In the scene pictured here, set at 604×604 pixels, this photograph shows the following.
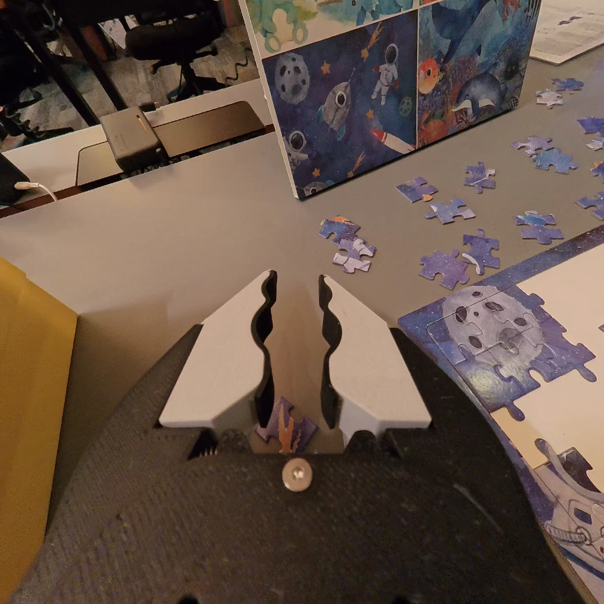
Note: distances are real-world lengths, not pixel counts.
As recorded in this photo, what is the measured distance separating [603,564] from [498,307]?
0.448ft

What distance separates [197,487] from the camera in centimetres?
4.8

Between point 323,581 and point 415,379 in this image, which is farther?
point 415,379

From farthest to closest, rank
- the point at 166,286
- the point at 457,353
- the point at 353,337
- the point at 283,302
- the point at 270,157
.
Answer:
the point at 270,157 > the point at 166,286 > the point at 283,302 > the point at 457,353 > the point at 353,337

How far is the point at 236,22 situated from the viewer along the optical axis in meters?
2.858

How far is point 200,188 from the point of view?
29.5cm

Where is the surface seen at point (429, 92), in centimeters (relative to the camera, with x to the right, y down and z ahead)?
(13.1, -21.4, 25.9)

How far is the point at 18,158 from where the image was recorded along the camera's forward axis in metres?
0.372

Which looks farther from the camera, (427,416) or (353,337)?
(353,337)

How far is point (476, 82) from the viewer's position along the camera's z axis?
27.3cm

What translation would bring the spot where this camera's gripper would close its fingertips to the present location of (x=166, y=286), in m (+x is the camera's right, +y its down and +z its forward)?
(-0.122, 0.001, 0.074)

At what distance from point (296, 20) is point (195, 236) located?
19.0 centimetres

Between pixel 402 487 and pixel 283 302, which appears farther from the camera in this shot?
pixel 283 302

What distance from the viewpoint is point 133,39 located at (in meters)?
1.388

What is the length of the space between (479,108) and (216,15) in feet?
6.727

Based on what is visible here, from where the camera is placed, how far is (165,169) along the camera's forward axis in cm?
32.2

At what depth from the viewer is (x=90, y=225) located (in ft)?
0.918

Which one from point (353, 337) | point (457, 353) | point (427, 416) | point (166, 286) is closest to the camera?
point (427, 416)

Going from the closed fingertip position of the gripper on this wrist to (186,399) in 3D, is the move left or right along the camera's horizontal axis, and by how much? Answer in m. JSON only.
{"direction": "left", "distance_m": 0.031}

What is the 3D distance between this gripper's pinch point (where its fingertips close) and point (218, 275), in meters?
0.106

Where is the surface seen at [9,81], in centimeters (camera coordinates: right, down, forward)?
(-152.5, -114.8, 132.0)

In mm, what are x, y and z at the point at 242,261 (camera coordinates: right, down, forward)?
(-54, -37, 233)

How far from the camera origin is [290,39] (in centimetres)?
19.5

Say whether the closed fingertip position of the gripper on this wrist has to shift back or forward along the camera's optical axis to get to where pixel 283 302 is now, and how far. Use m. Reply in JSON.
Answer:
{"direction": "forward", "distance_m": 0.054}

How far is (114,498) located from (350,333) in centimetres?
7.4

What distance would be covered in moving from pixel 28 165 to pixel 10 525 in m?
0.452

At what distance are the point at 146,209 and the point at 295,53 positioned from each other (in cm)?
21.1
